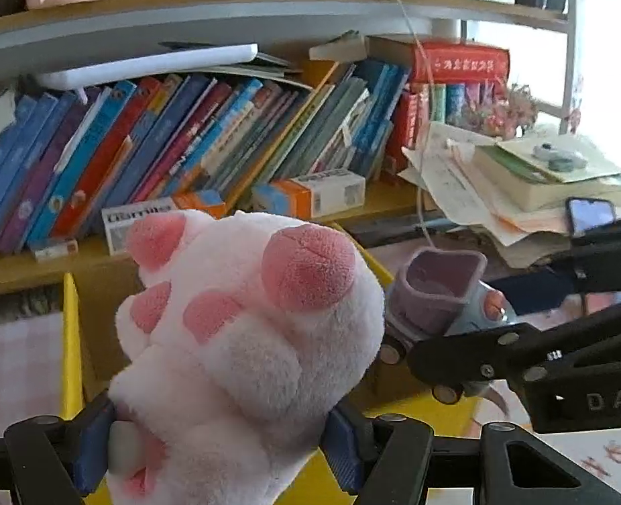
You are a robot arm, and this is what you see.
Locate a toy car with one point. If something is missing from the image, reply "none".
x=442, y=282
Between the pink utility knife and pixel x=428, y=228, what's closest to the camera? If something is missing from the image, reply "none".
none
